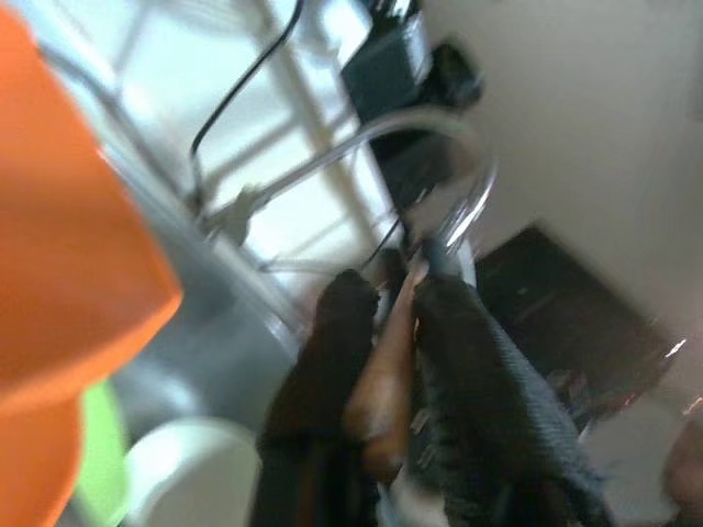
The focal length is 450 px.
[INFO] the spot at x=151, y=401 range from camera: 54.3 centimeters
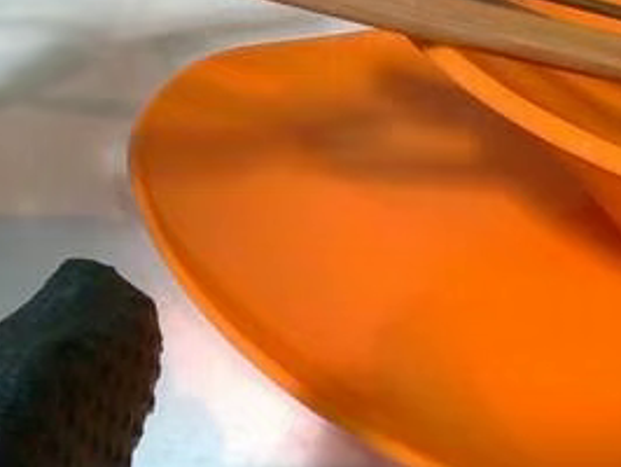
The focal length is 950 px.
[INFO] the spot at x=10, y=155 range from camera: 28.0 centimeters
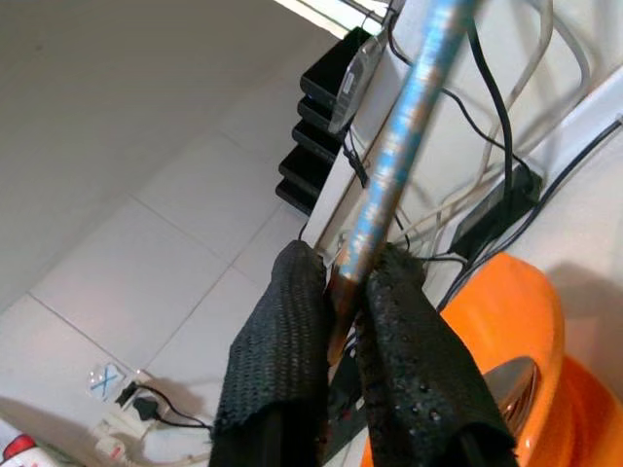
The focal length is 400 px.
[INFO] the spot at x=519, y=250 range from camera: 41.3 centimeters
